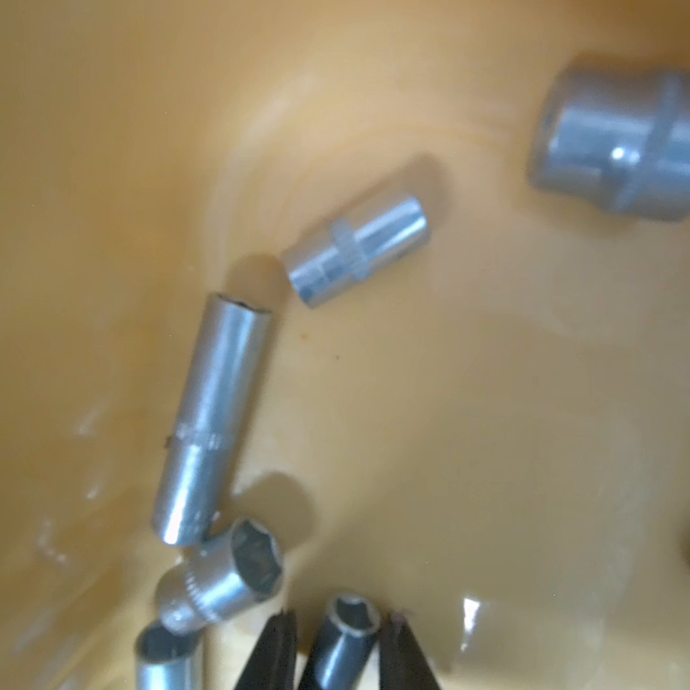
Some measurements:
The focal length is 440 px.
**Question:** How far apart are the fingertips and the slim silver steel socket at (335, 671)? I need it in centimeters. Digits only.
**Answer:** 0.6

